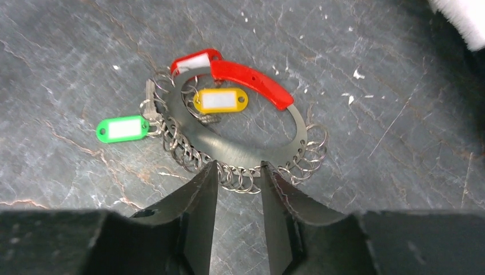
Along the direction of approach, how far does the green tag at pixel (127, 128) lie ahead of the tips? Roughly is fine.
6 cm
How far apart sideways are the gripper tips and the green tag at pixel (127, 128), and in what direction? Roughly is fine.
left: 10 cm
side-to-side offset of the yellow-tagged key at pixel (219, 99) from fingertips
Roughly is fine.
left: 2 cm
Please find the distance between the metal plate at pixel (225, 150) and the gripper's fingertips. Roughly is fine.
7 cm
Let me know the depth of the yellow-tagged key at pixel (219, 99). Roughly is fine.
22 cm
